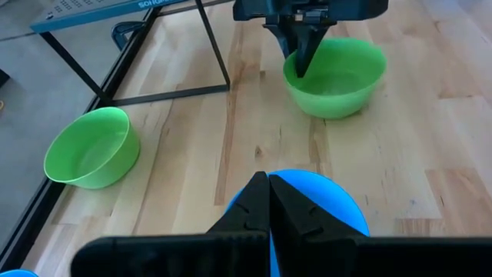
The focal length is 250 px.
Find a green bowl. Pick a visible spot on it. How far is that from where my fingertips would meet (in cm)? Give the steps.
Where the fingertips would meet: pixel (271, 184), depth: about 11.0 cm
Green bowl: pixel (344, 81), depth: about 33.1 cm
Ahead = object depth - fingertip depth = 33.1 - 11.0 = 22.1 cm
Right of the fingertips: about 11.8 cm
Down from the fingertips: about -9.8 cm
Distance = sqrt(ahead^2 + right^2 + down^2) = sqrt(22.1^2 + 11.8^2 + (-9.8)^2) = 26.9 cm
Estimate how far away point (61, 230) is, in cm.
30.6
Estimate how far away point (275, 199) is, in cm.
8.3
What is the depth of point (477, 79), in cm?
29.4
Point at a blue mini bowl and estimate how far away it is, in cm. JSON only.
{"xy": [315, 185], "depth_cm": 21.7}
